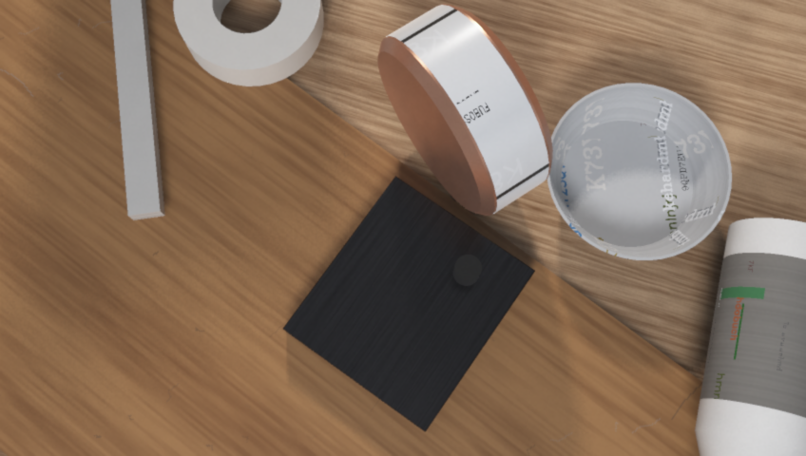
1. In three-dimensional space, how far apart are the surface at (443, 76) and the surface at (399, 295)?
10 cm
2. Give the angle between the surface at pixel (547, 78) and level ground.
0 deg
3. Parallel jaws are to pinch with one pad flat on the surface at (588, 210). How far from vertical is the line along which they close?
0 deg
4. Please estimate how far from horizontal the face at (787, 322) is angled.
5 deg
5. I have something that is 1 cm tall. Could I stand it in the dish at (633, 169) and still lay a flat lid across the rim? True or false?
True
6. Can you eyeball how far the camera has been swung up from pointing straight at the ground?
14 deg
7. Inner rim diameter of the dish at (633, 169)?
8 cm
